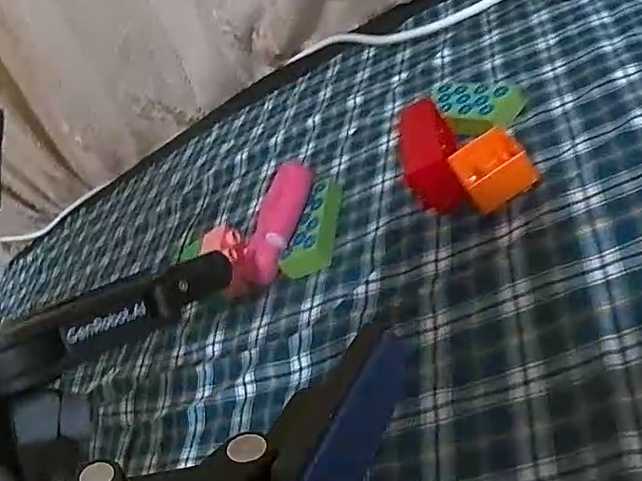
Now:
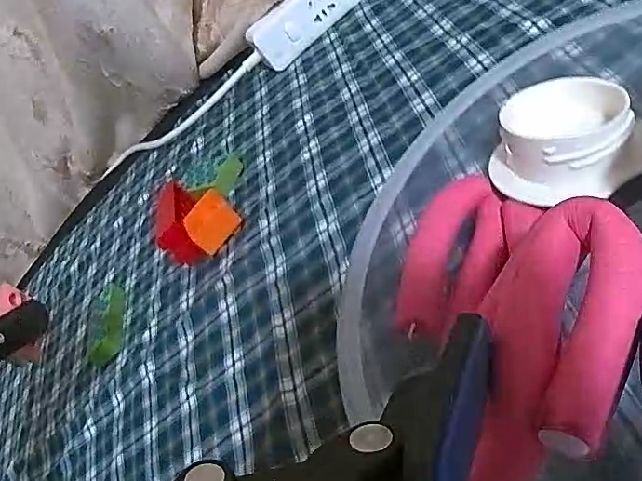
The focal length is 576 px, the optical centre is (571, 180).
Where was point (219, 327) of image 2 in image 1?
[498, 319]
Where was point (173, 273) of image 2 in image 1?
[410, 217]
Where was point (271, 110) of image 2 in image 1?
[562, 43]
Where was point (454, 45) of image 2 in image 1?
out of view
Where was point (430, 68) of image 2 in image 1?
out of view
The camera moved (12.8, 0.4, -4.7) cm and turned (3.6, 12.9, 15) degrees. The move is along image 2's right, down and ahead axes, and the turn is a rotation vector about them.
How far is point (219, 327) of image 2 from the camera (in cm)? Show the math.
Same point in image 1: (498, 319)
Lens distortion: too large to triangulate
Estimated depth ≈ 26.0 cm
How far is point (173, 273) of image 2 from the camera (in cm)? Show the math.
Same point in image 1: (410, 217)
Lens distortion: too large to triangulate
Estimated depth ≈ 31.4 cm
